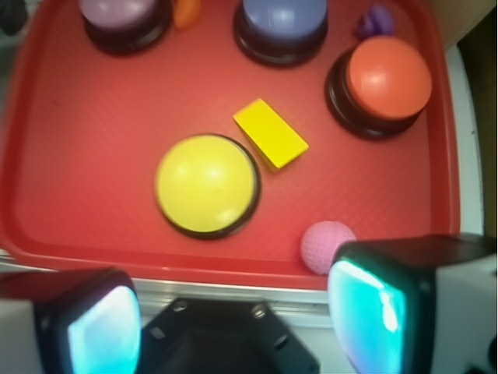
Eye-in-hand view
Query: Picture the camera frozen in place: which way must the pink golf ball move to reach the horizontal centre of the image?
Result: left
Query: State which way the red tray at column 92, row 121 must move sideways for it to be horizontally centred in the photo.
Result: right
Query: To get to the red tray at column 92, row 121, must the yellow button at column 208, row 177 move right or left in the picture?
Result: left
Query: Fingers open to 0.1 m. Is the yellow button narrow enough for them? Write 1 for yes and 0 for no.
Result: 1
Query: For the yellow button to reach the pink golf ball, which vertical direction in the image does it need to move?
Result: down
